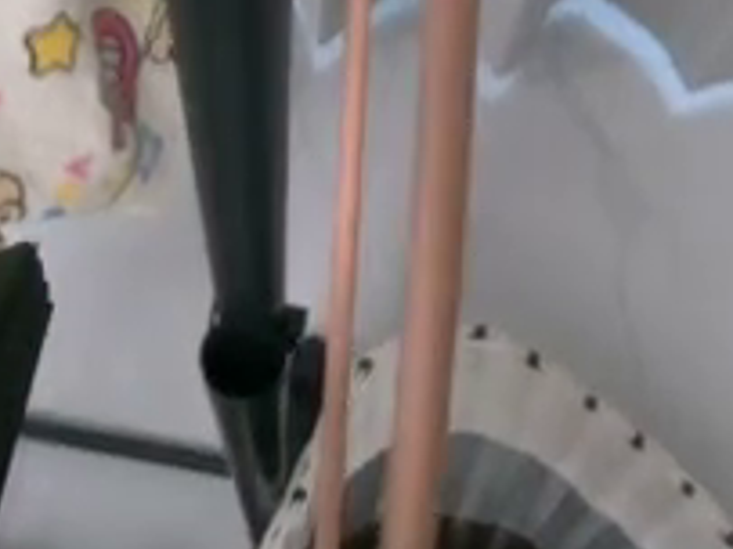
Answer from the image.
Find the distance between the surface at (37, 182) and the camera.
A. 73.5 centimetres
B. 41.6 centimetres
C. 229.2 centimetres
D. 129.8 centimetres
B. 41.6 centimetres
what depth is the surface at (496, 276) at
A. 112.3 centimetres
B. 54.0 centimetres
A. 112.3 centimetres
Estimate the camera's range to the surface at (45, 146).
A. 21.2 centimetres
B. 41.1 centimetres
B. 41.1 centimetres
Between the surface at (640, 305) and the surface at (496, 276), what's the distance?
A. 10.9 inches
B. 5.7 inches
B. 5.7 inches
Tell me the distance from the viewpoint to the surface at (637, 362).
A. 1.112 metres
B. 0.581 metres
A. 1.112 metres
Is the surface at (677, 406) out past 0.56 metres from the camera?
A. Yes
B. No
A. Yes
